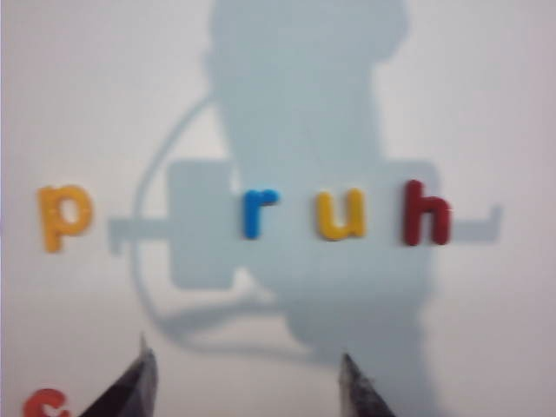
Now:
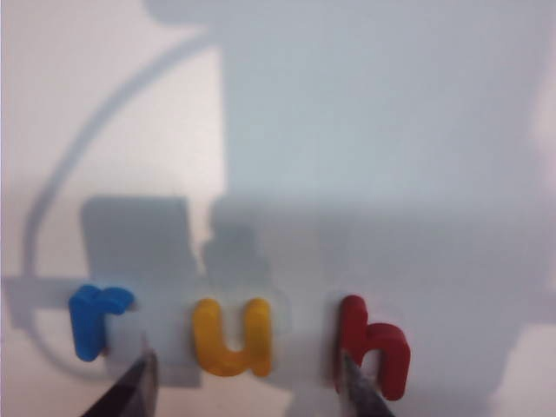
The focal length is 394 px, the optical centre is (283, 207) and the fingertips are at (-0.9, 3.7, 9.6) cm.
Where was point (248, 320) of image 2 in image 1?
[350, 200]
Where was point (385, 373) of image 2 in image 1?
[435, 227]
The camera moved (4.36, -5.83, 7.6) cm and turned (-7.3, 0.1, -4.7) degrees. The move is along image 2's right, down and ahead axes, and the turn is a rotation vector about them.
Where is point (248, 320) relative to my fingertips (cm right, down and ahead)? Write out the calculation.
Same point in image 1: (350, 200)
Lens distortion: small
With the camera's turn undone = (350, 200) rotated by (7.3, -0.1, 4.7) degrees = (352, 155)
Disparity in y = 155 − 320 = -165 px
Pixels from centre = 155 − 207 = -52 px
Depth = (focal length × move down − pixels from centre × move ahead) / disparity = (394 × (-5.83) − (-52) × 7.6) / (-165) = (-2297.02 − (-395.2)) / (-165) = -1901.82 / (-165) = 11.5 cm
Right of the camera = (x − centre x) × depth / focal length = (248 − 283) × 11.5 / 394 = -1.0 cm
Down from the camera = (y − centre y) × depth / focal length = (320 − 207) × 11.5 / 394 = 3.3 cm
Offset = (right, down, depth) − fingertips = (-1.0, 3.3, 11.5) − (-0.9, 3.7, 9.6) = (-0.1, -0.4, 1.9) cm
Is that point where the fingertips would close? no
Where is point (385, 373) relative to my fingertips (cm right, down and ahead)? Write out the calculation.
Same point in image 1: (435, 227)
Lens distortion: small
With the camera's turn undone = (435, 227) rotated by (7.3, -0.1, 4.7) degrees = (434, 189)
Disparity in y = 189 − 373 = -184 px
Pixels from centre = 189 − 207 = -18 px
Depth = (focal length × move down − pixels from centre × move ahead) / disparity = (394 × (-5.83) − (-18) × 7.6) / (-184) = (-2297.02 − (-136.8)) / (-184) = -2160.22 / (-184) = 11.7 cm
Right of the camera = (x − centre x) × depth / focal length = (385 − 283) × 11.7 / 394 = 3.0 cm
Down from the camera = (y − centre y) × depth / focal length = (373 − 207) × 11.7 / 394 = 4.9 cm
Offset = (right, down, depth) − fingertips = (3.0, 4.9, 11.7) − (-0.9, 3.7, 9.6) = (3.9, 1.2, 2.1) cm
Is that point where the fingertips would close? no
